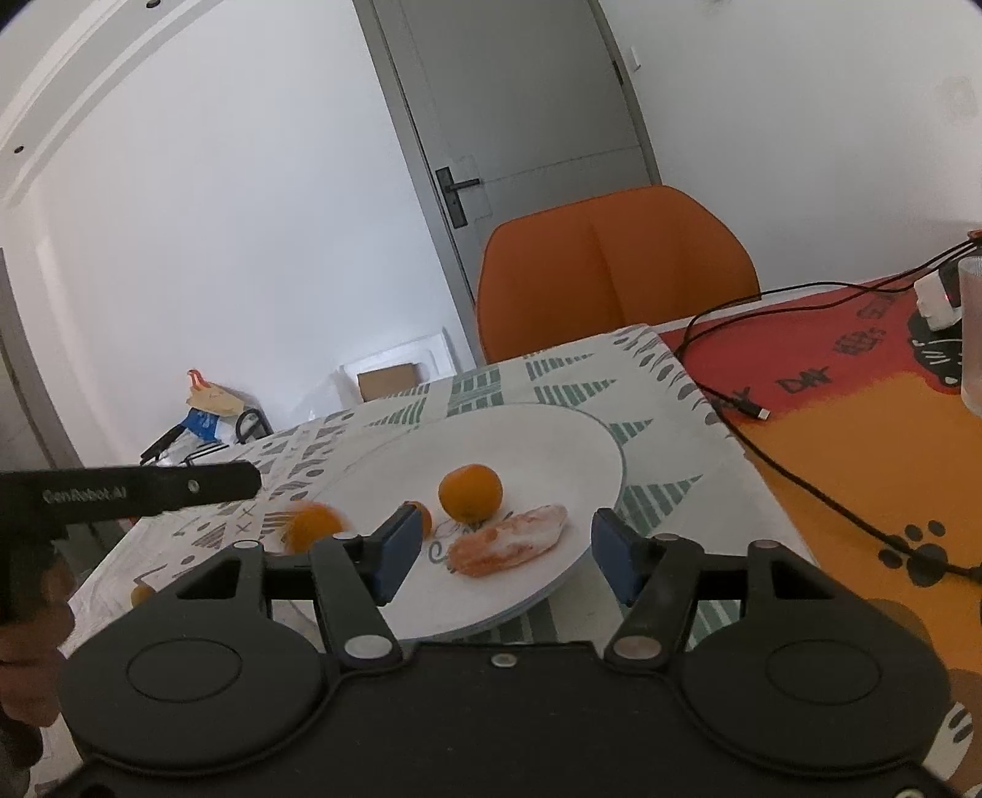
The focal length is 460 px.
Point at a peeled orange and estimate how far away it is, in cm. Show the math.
Location: (472, 491)
Opposite edges: (444, 508), (500, 480)
Span in pixels = √((500 − 444)² + (508 − 480)²) = 63 px
Actual span ≈ 3.7 cm
Depth = focal length × actual span ÷ span in pixels = 460 × 3.7 ÷ 63 = 27.0 cm
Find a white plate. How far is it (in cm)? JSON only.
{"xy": [550, 455], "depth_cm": 28.9}
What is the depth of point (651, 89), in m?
1.234
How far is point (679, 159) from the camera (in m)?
1.298
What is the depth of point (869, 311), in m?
0.375
